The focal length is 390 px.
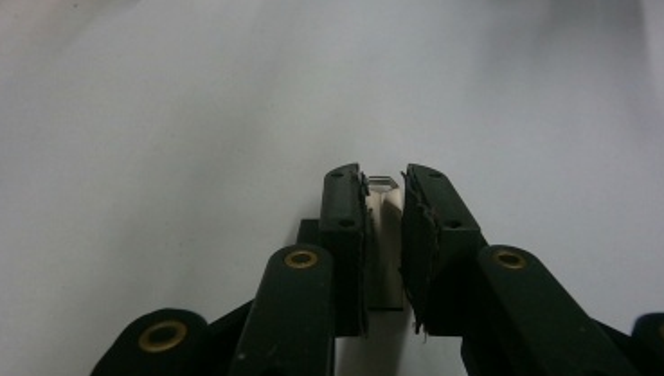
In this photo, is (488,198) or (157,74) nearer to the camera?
(488,198)

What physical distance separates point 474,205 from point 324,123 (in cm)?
5.5

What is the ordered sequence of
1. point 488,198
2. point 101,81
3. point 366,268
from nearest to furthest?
point 366,268 → point 488,198 → point 101,81

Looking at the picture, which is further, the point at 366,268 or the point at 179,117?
the point at 179,117

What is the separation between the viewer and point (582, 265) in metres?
0.109

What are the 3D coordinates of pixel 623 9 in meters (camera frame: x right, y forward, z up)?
(0.124, 0.160, 0.076)

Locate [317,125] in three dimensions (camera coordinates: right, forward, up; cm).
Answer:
(-0.5, 13.2, 2.1)

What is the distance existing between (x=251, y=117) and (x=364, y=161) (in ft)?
0.136

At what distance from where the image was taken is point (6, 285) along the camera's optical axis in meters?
0.107

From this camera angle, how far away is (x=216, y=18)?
15.7 centimetres

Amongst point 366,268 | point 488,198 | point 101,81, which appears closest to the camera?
point 366,268

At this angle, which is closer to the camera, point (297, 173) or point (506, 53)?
point (297, 173)

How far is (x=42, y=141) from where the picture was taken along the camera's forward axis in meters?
0.129

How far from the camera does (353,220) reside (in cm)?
7.8

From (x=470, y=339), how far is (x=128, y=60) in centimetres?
14.6

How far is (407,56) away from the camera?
147 millimetres

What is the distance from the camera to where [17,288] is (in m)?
0.107

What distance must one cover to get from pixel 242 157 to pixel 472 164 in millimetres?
74

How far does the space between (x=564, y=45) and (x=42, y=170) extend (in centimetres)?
19.1

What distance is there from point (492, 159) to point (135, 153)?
0.115m

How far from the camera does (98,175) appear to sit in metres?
0.123

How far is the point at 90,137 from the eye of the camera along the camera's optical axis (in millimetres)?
130

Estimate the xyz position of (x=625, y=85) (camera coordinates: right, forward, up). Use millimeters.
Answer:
(109, 140, 38)
